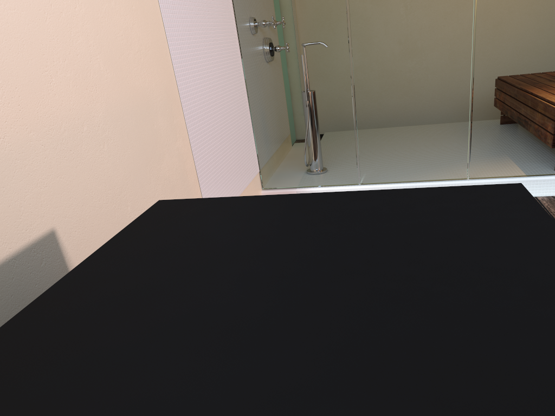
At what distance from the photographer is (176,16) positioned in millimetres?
2081

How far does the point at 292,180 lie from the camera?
129 inches

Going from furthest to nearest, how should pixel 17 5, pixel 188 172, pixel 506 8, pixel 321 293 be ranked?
pixel 506 8 > pixel 188 172 > pixel 17 5 > pixel 321 293

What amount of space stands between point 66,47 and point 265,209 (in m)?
0.81

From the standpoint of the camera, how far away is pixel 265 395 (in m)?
0.49

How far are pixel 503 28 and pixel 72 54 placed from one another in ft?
7.64

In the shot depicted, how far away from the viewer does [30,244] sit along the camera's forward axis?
1168mm

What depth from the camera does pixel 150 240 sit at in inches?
36.0

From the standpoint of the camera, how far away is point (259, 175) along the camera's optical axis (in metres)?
3.30

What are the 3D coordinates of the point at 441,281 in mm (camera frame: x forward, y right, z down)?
(651, 222, 74)

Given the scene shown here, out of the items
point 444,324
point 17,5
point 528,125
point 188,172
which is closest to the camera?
point 444,324

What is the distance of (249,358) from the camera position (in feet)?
1.79

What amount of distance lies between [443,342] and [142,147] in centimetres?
143

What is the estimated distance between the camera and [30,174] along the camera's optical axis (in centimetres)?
118

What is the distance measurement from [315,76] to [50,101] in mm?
1977

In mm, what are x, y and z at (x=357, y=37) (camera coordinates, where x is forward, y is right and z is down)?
(2822, 473, -1118)

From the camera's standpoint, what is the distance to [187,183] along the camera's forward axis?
2.11m

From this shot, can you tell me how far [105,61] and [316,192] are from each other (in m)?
1.92

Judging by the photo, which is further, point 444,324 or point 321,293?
point 321,293

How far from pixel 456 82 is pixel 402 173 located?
2.06 feet

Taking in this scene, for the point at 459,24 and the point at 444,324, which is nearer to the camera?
the point at 444,324

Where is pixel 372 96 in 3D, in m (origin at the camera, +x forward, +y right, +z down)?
(2.94, 0.58, -0.80)

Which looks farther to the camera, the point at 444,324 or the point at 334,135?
the point at 334,135
